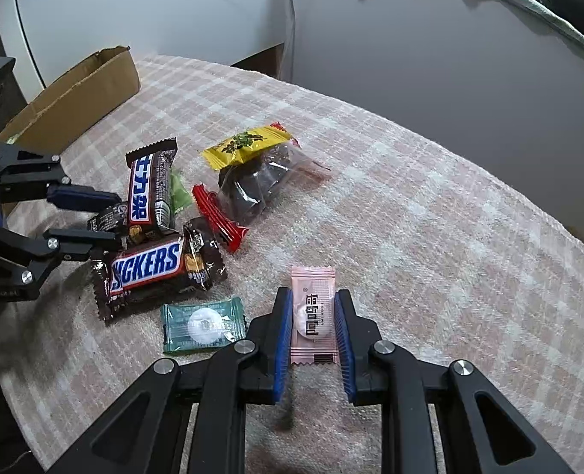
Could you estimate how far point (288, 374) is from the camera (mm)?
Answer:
Approx. 109 millimeters
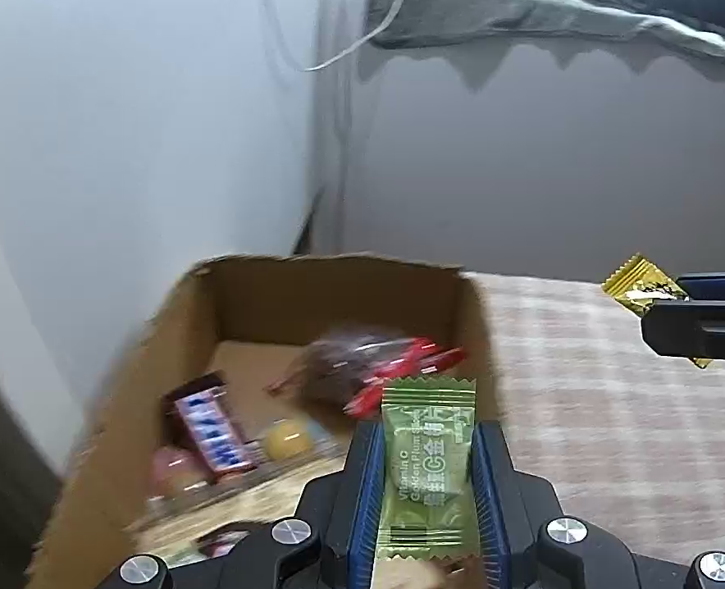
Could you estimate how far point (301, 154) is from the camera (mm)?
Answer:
Approx. 643 millimeters
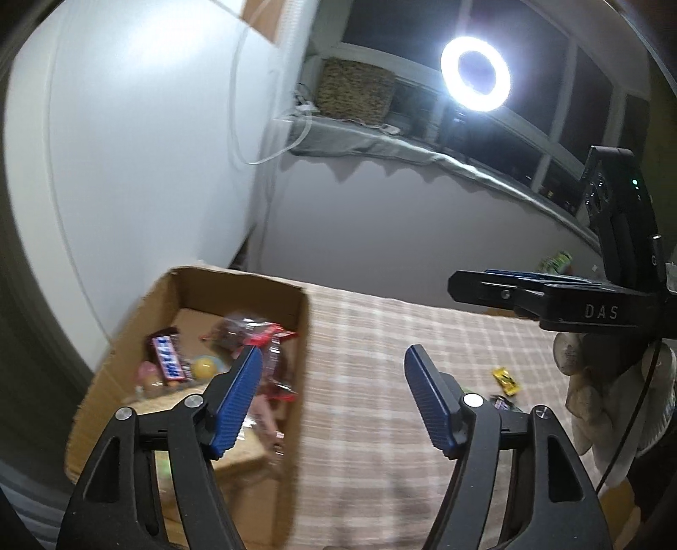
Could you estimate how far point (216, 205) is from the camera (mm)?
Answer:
Approx. 421 millimeters
